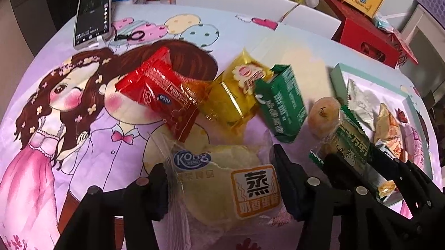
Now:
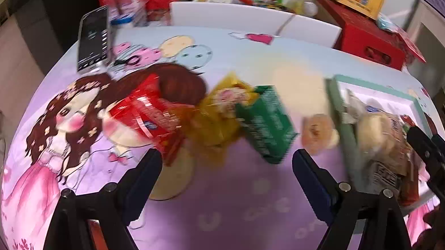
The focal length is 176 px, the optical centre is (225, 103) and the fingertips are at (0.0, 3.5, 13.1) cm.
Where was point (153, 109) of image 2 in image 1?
[168, 82]
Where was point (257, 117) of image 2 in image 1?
[278, 93]
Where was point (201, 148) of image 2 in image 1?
[216, 124]
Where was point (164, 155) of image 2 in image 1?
[178, 131]
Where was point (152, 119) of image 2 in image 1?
[167, 93]
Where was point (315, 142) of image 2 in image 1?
[324, 124]
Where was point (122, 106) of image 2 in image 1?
[131, 80]
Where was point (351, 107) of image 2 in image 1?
[353, 96]
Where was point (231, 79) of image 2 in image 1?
[245, 57]
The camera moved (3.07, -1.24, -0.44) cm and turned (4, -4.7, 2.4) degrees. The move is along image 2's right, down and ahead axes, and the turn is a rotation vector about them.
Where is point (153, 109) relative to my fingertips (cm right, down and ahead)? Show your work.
Match in image 1: (168, 82)
Lens distortion: too large to triangulate
Depth ≈ 16.1 cm
Right of the camera ≈ -7.0 cm
Down from the camera ≈ 0.6 cm
Offset = (right, down, depth) − fingertips = (-7.0, 0.6, 16.1) − (0.0, 3.5, 13.1) = (-7.0, -2.9, 3.0) cm
Is that point where the fingertips would close? no
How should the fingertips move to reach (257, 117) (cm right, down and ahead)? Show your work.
Match in image 1: (278, 93)
Lens distortion: small
Corrected for the turn = (278, 93) rotated by (-4, 4.7, -2.4) degrees = (294, 103)
Disparity in x = 294 − 257 = 37 px
Pixels from centre = 294 − 225 = 69 px
Depth = (focal length × move right − pixels from centre × move ahead) ÷ disparity = (176 × 3.07 − 69 × (-0.44)) ÷ 37 = (540.32 − (-30.36)) ÷ 37 = 570.68 ÷ 37 = 15.4 cm
Right of the camera = (x − centre x) × depth ÷ focal length = (257 − 225) × 15.4 ÷ 176 = 2.8 cm
Down from the camera = (y − centre y) × depth ÷ focal length = (117 − 103) × 15.4 ÷ 176 = 1.2 cm
Offset = (right, down, depth) − fingertips = (2.8, 1.2, 15.4) − (0.0, 3.5, 13.1) = (2.8, -2.3, 2.3) cm
Is that point where the fingertips would close? no
